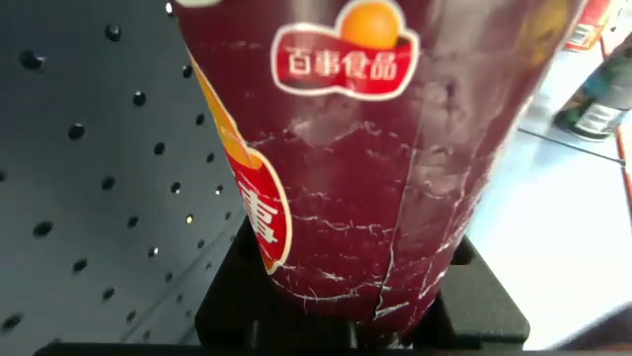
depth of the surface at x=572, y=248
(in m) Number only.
0.307
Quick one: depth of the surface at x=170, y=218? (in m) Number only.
0.160
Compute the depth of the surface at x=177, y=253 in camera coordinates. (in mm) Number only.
175
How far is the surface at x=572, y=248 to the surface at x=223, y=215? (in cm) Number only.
31.9
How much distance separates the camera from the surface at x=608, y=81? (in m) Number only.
0.367
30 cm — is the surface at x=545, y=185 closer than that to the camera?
no
